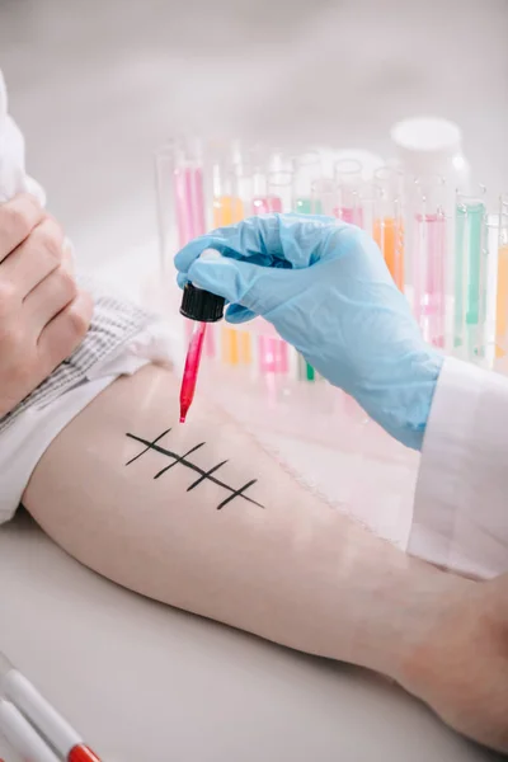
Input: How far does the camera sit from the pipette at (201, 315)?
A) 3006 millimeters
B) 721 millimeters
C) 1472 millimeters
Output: B)
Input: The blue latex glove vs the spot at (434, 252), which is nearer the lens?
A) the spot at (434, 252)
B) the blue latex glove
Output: B)
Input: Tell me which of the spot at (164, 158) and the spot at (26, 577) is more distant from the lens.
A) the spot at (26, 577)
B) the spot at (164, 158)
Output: B)
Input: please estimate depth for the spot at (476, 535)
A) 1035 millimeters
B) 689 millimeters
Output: B)
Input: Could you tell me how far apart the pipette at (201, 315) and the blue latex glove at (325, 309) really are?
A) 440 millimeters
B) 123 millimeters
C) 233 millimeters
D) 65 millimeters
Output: D)
